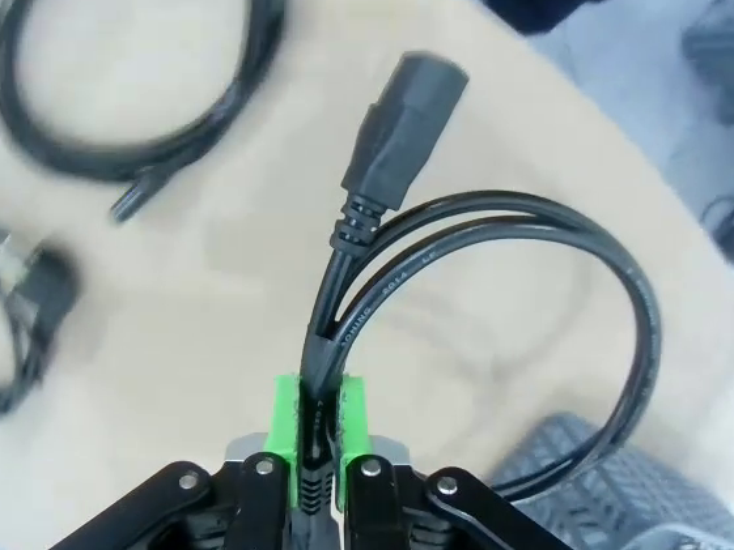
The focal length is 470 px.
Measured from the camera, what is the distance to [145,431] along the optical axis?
0.902ft

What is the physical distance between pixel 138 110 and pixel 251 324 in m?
0.135

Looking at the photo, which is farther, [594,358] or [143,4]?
[594,358]

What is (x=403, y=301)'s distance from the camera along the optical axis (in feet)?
0.859

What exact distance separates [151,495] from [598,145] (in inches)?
10.74

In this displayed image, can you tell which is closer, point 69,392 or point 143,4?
point 143,4

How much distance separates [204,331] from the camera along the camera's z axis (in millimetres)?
258

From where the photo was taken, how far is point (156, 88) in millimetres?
223

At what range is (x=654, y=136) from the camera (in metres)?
1.050

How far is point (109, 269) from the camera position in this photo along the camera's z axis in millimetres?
247

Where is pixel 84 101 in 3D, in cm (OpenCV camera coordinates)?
(-16.0, -9.9, 22.3)

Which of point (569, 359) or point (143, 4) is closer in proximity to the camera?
point (143, 4)

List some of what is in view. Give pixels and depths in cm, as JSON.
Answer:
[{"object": "chunky plug", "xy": [407, 128], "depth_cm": 13.5}]

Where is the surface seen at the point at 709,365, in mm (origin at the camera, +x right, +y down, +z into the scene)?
(273, 71, 304)

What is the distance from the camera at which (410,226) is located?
145mm

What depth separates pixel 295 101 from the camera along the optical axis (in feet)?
0.745

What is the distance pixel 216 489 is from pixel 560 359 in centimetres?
24.5

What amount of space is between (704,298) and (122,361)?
400mm
